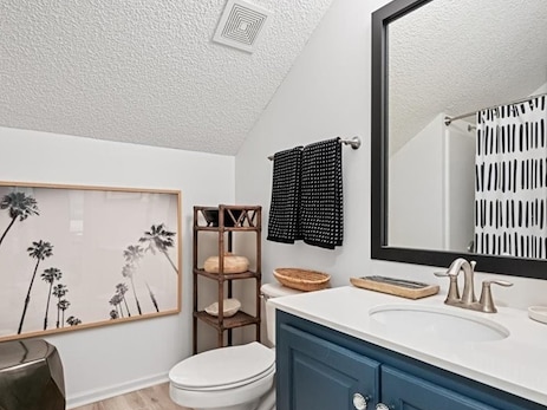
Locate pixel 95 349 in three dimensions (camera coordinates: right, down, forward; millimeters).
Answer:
(-1083, 876, 2056)

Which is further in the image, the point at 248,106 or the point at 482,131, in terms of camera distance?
the point at 248,106

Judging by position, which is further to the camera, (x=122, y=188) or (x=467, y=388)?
(x=122, y=188)

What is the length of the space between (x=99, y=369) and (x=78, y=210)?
97 centimetres

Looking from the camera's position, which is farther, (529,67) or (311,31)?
(311,31)

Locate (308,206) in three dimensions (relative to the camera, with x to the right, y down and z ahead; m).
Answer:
(0.18, 0.01, 1.82)

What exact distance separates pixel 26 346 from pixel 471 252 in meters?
1.99

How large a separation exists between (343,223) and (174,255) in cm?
122

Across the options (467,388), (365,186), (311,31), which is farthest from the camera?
(311,31)

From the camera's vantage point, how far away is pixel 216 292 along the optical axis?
2564mm

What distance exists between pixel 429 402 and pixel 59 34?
1927 mm

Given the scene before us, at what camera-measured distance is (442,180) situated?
141cm

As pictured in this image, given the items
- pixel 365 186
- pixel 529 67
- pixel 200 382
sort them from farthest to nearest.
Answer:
1. pixel 365 186
2. pixel 200 382
3. pixel 529 67

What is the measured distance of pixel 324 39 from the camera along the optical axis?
1.90 metres

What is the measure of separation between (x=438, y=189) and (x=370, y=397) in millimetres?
869

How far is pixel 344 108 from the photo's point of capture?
5.81 ft

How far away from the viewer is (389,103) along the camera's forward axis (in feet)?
5.19

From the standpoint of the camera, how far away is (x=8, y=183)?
182 cm

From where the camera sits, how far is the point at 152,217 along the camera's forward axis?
2.26 m

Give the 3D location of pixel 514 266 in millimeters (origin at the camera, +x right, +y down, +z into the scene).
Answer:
(783, 202, 1155)

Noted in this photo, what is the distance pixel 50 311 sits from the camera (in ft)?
6.27

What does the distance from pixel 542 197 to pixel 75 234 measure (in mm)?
2188

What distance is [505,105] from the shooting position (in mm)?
1232
